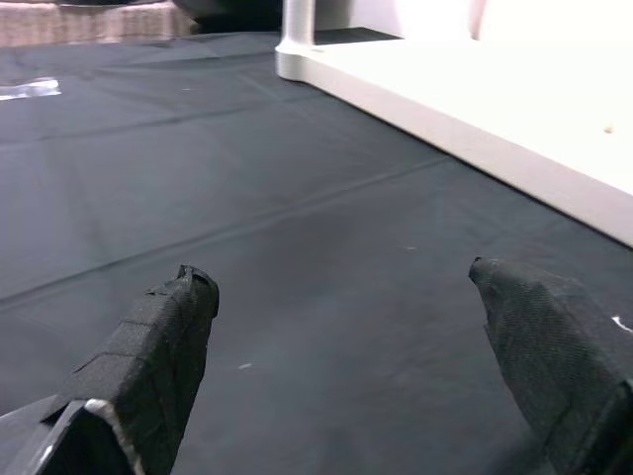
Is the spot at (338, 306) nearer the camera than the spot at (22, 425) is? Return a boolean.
false
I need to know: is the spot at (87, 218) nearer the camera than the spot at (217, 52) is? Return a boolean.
true
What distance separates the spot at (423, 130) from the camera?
around 37.4 centimeters
